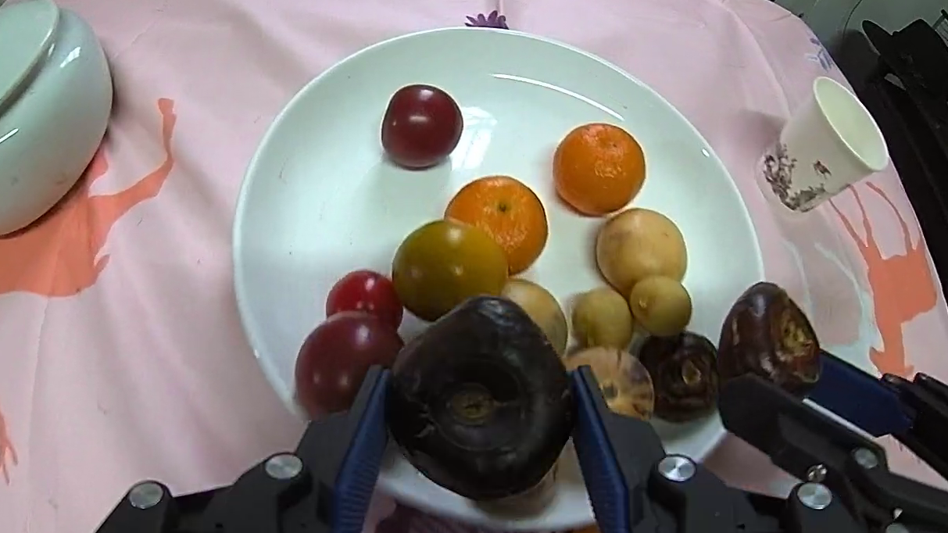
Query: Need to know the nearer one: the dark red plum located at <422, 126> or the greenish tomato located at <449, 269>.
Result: The greenish tomato is in front.
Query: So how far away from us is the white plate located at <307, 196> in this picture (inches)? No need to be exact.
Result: I'd estimate 8 in.
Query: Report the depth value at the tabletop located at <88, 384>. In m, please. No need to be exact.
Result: The tabletop located at <88, 384> sits about 0.16 m away.
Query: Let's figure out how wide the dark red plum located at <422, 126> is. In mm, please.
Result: Roughly 37 mm.
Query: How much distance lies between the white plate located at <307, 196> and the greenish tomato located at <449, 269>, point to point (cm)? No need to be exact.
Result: I get 9 cm.
